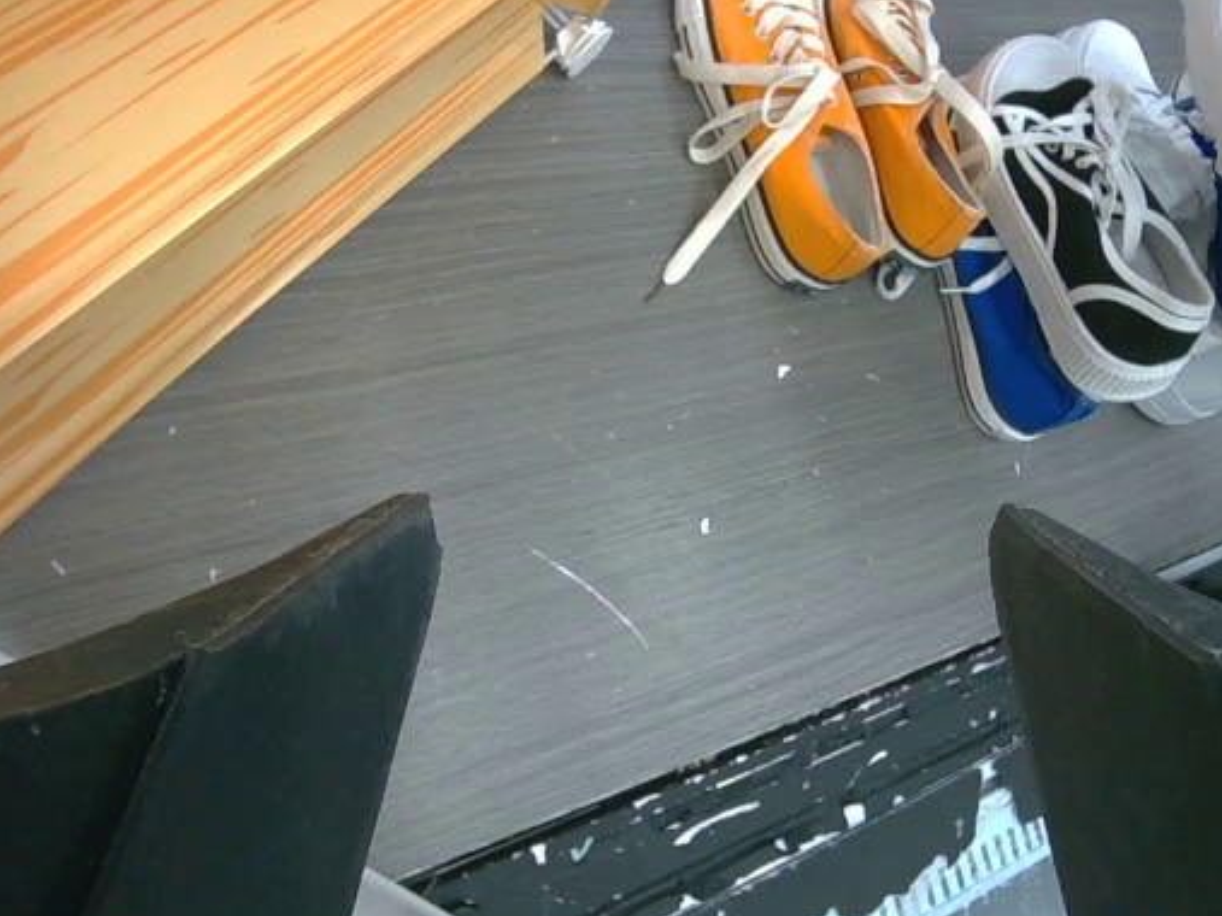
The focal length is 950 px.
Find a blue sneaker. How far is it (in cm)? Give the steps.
Pixel: (1018, 391)
Endpoints: (956, 365), (1036, 319)
Apparent size = sqrt((1036 - 956)^2 + (365 - 319)^2) = 92 px
Physical size ≈ 5.8 cm
Distance = focal length * physical size / apparent size = 950 * 5.8 / 92 = 59.9 cm
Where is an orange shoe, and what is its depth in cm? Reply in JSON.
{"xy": [909, 100], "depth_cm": 55.6}
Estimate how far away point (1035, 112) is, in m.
0.589
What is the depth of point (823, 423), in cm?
56.8
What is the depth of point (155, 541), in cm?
40.0
